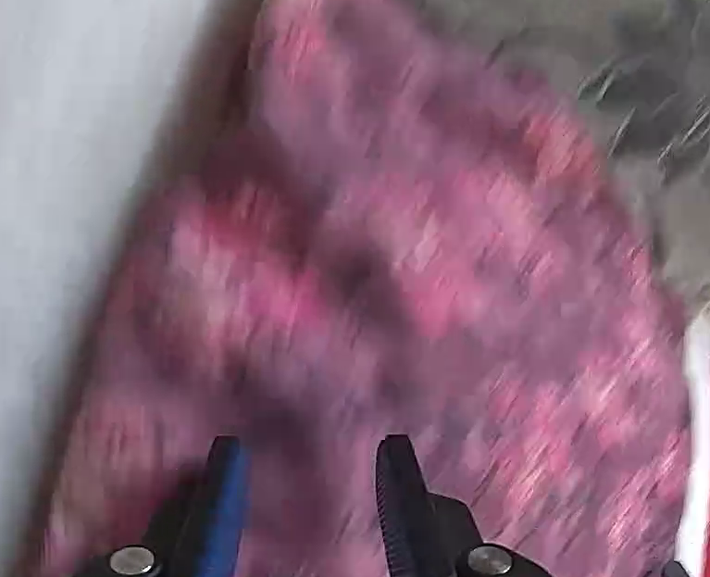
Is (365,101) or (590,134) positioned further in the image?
(590,134)

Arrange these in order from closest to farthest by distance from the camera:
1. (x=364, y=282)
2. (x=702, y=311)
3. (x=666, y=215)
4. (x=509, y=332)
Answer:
(x=364, y=282) < (x=509, y=332) < (x=666, y=215) < (x=702, y=311)

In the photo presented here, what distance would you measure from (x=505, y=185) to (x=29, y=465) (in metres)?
0.240

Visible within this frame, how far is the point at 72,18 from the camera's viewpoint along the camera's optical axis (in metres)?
0.156

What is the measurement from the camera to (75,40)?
0.509 ft

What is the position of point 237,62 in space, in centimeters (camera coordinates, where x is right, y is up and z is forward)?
(-4.3, 8.4, 19.7)

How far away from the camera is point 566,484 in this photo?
0.841 feet

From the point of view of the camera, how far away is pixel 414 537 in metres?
0.085

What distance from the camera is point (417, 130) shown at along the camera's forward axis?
0.787 feet

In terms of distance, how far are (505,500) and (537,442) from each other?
3.5cm

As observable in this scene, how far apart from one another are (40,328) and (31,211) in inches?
1.27

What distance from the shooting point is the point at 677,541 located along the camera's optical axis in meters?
0.367

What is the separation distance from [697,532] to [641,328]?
10.27 inches

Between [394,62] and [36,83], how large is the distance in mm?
159

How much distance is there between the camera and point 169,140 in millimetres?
171

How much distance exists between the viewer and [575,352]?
286mm

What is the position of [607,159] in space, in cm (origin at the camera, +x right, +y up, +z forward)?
(19.0, 9.7, 39.3)

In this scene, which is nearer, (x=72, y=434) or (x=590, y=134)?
(x=72, y=434)

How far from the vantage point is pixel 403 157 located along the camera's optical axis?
22.3 cm

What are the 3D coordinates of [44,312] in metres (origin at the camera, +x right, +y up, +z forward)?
(-0.081, -0.006, 0.134)

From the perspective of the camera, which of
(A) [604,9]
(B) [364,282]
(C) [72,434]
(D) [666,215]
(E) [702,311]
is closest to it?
(C) [72,434]

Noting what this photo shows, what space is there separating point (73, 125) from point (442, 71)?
186 mm

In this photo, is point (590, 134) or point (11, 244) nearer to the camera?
point (11, 244)
